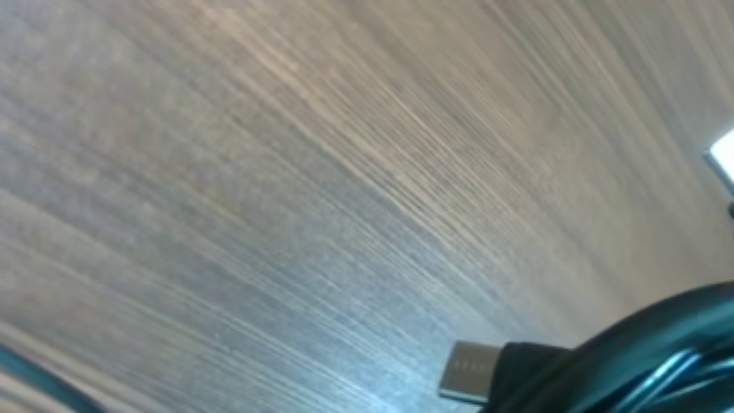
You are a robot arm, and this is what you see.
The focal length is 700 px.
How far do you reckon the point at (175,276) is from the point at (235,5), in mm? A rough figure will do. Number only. 106
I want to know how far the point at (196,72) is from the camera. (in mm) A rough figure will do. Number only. 274
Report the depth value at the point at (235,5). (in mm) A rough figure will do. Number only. 279
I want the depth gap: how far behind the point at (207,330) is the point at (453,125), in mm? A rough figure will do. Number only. 50
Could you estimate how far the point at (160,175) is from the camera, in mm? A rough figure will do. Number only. 272
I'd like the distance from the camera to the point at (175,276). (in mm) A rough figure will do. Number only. 279
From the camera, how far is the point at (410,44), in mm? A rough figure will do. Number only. 319
